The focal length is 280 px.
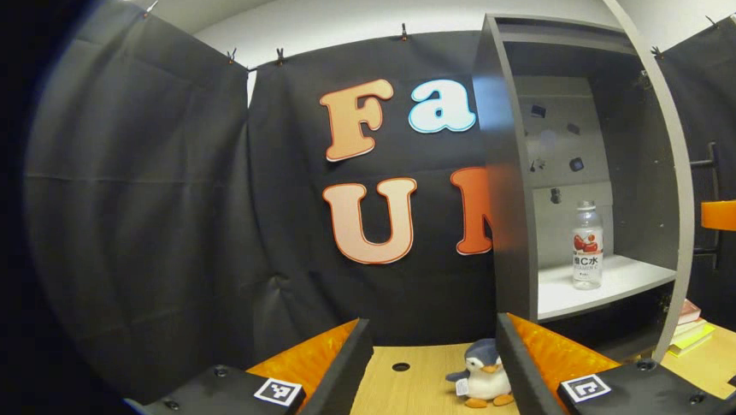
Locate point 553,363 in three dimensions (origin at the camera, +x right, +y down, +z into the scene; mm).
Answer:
(70, 76, 77)

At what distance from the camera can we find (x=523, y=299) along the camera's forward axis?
41.3 cm

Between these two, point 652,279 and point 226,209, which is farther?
point 226,209

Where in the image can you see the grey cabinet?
(502,168)

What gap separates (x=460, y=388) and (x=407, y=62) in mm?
1219

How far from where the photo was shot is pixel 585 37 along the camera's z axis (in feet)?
1.060

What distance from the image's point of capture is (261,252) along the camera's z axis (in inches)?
41.09

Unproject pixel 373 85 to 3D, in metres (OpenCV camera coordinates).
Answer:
(0.000, -0.518, 0.962)

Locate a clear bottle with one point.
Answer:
(586, 244)

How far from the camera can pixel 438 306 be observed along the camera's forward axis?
3.044 ft

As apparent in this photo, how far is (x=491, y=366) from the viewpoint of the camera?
1.524 feet

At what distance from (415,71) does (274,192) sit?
2.470 feet

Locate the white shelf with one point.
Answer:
[620,281]

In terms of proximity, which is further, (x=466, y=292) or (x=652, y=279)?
(x=466, y=292)

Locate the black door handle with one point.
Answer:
(713, 167)

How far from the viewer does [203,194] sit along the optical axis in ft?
2.709

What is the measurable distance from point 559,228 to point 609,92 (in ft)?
1.616

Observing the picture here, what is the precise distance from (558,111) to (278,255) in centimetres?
114.1

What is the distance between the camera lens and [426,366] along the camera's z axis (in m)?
0.762

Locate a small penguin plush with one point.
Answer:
(483,384)

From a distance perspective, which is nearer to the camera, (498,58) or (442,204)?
(498,58)

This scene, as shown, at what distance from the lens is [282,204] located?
104.9cm
